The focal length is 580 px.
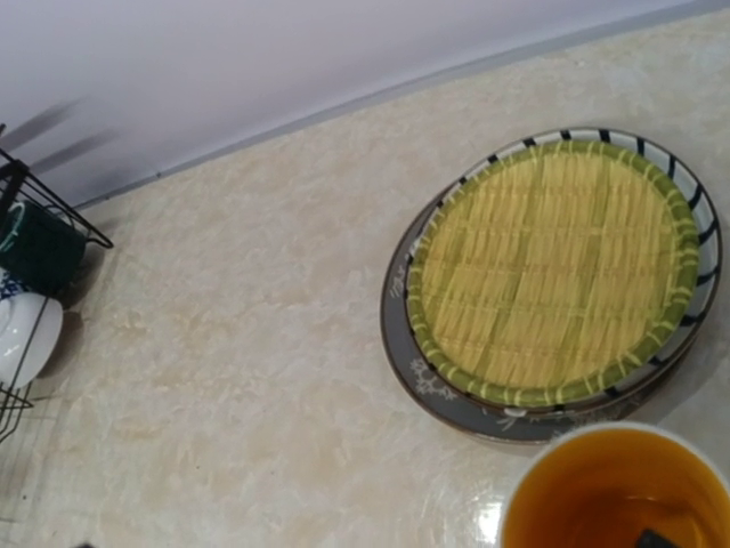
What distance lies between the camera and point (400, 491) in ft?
1.147

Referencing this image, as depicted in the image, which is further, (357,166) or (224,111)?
(224,111)

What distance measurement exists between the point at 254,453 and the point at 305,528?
75mm

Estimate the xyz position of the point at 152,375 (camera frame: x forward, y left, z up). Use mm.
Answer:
(519, 192, -93)

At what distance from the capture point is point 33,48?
0.569 meters

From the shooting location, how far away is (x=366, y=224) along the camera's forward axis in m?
0.484

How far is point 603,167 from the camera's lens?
1.136 ft

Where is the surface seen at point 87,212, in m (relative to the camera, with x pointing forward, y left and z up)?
(0.763, 0.379, 0.085)

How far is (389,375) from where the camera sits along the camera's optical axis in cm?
39.9

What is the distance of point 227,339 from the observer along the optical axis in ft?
1.621

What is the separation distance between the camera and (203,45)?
0.559 m

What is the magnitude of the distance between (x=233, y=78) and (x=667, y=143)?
430 mm

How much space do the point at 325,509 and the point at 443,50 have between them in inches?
16.73

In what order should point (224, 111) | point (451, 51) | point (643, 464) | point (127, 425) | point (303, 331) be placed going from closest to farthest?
1. point (643, 464)
2. point (303, 331)
3. point (127, 425)
4. point (451, 51)
5. point (224, 111)

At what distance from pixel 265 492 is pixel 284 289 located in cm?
17.1

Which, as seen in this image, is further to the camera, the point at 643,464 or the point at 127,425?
the point at 127,425

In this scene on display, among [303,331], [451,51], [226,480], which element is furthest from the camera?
[451,51]

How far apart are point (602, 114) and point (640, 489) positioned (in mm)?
286

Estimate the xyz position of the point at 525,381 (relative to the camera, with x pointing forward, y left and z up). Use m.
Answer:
(0.308, -0.090, -0.059)

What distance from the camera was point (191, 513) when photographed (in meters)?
0.417

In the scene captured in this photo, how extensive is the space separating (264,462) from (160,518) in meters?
0.107

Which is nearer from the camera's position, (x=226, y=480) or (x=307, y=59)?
(x=226, y=480)

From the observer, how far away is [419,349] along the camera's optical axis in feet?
1.201
